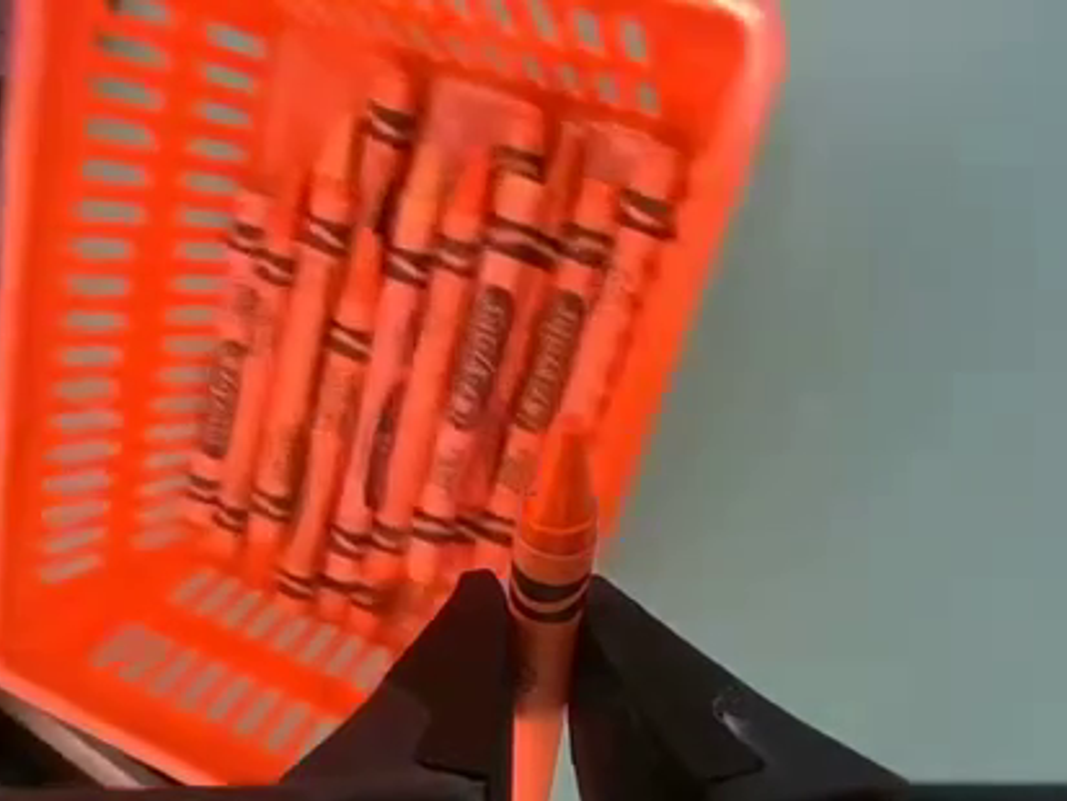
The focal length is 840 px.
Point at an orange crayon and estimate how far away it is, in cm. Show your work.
Location: (347, 334)
Edge pixels: (296, 599), (370, 232)
Apparent size = sqrt((370 - 296)^2 + (599 - 232)^2) = 374 px
Actual size ≈ 8.4 cm
Depth = focal length * actual size / apparent size = 840 * 8.4 / 374 = 18.9 cm
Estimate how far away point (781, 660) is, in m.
0.160
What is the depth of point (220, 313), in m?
0.184
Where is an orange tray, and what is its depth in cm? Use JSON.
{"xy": [135, 642], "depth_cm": 17.8}
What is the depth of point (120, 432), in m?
0.173
